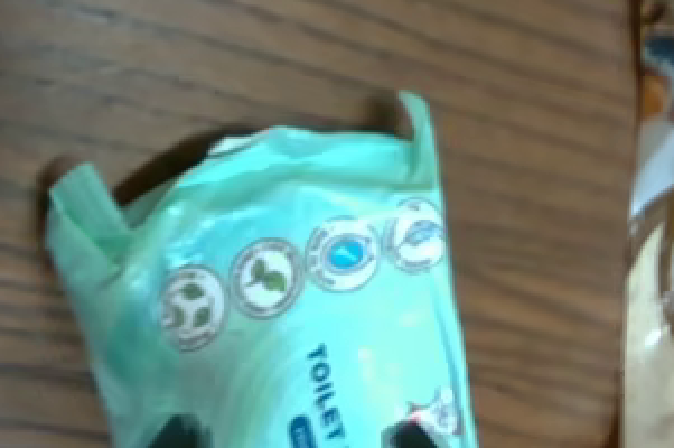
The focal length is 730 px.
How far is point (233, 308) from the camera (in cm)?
11.4
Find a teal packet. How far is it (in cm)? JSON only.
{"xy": [260, 283], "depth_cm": 11.5}
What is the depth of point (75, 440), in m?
0.139
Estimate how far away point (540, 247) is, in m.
0.194
